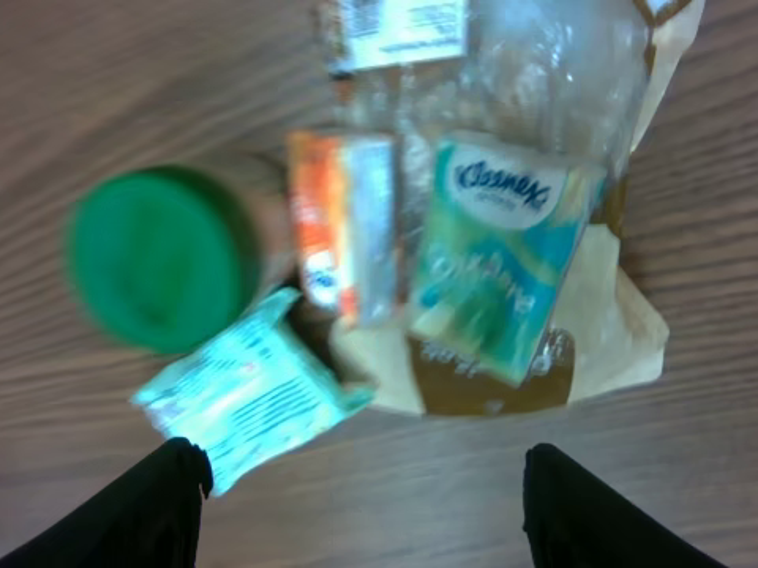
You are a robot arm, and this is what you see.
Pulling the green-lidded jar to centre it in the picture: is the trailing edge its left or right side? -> left
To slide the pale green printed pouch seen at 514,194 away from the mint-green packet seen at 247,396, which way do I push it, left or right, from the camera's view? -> right
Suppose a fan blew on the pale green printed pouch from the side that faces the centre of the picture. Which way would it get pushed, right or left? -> right
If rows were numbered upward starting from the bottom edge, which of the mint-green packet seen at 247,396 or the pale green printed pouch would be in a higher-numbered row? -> the pale green printed pouch
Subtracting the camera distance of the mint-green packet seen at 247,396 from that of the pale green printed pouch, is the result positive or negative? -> negative
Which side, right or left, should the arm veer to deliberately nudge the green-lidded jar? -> left
